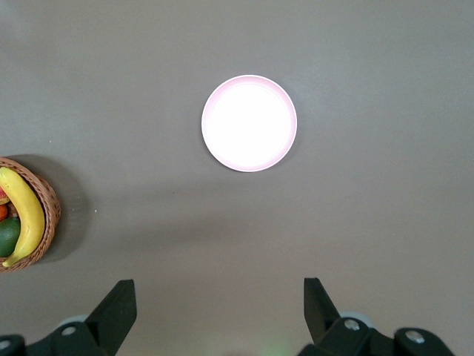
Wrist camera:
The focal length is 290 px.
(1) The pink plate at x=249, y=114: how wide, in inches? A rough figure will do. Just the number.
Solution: 8
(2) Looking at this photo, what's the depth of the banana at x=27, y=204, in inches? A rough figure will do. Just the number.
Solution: 22
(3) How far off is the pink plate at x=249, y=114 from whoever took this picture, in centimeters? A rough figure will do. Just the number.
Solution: 60
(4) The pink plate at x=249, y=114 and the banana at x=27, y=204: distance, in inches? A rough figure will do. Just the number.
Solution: 19
